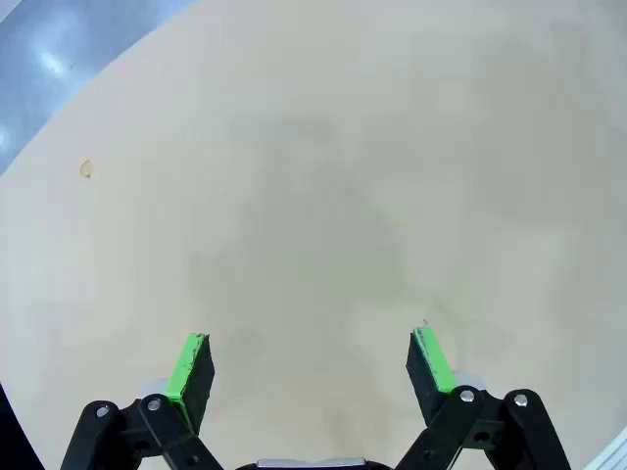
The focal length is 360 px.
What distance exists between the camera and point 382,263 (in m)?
0.253

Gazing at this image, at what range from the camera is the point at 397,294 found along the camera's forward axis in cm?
24.9

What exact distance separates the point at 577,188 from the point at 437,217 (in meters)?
0.137

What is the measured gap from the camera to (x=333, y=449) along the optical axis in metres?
0.239

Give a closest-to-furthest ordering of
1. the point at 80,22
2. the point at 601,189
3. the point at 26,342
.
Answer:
the point at 601,189 < the point at 26,342 < the point at 80,22

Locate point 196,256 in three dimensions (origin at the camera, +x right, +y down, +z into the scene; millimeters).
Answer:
(-91, 12, 267)

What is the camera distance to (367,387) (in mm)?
243

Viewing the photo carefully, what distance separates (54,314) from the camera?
27.5 cm

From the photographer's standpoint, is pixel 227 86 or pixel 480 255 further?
pixel 227 86

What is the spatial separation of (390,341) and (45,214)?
344 mm

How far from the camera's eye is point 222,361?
255mm

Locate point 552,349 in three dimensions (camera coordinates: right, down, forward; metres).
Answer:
(0.191, 0.087, 0.230)

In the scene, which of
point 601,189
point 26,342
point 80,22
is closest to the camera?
point 601,189

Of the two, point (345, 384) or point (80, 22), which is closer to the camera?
point (345, 384)

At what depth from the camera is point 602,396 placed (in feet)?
0.711

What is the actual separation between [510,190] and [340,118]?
147 millimetres

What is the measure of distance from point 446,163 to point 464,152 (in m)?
0.019

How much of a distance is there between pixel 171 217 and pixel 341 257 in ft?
0.456

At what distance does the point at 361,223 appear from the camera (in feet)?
0.845

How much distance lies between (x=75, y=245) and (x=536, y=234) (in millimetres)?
398

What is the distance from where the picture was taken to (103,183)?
284 mm

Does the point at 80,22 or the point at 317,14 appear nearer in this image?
the point at 317,14

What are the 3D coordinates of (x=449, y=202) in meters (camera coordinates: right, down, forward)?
(0.102, -0.029, 0.253)
